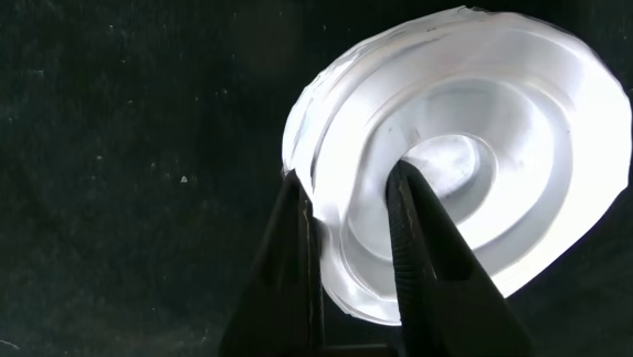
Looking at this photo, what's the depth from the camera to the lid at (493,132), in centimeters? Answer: 11
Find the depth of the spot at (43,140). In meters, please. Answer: 0.11
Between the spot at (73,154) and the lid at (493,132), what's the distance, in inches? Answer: 5
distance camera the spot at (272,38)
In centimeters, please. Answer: 10
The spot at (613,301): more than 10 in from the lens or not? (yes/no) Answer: no
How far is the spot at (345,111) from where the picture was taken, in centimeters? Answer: 10
